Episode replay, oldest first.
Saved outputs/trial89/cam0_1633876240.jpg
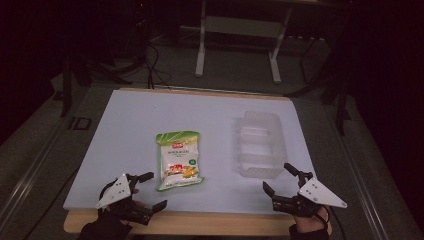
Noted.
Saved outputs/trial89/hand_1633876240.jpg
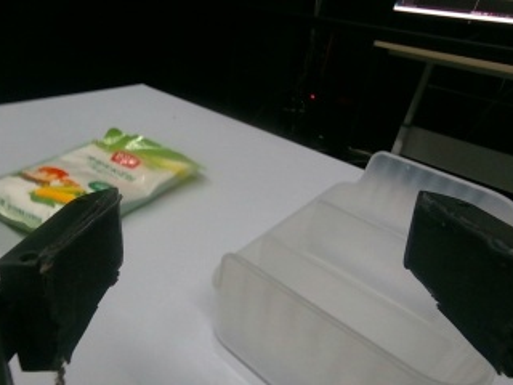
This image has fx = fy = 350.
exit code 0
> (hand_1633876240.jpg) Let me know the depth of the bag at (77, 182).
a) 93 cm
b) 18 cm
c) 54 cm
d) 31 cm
d
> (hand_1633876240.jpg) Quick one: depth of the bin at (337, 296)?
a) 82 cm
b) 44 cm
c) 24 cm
c
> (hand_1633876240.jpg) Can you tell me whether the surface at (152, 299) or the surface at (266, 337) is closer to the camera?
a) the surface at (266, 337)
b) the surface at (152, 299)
a
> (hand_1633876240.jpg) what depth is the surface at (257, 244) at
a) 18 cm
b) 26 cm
b
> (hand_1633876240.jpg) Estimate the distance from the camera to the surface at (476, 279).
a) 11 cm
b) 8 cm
b
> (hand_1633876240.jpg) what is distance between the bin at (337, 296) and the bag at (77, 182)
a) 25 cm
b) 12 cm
a
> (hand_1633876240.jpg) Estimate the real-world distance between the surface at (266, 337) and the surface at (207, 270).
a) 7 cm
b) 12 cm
b
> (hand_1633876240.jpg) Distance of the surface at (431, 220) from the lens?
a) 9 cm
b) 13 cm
a
